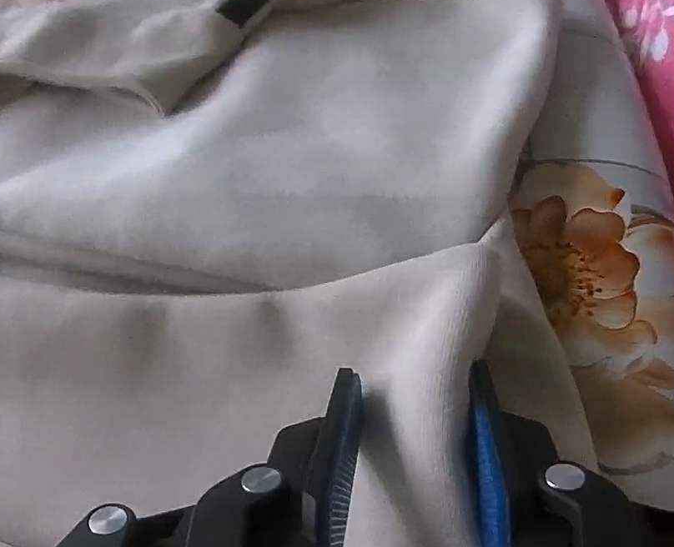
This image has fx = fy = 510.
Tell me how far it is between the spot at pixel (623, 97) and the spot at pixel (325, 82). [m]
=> 0.133 meters
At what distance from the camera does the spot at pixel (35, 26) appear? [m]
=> 0.217 meters
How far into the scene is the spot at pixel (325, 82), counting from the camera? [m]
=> 0.193 meters
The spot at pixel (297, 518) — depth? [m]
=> 0.074 meters
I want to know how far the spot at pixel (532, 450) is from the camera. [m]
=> 0.082 meters
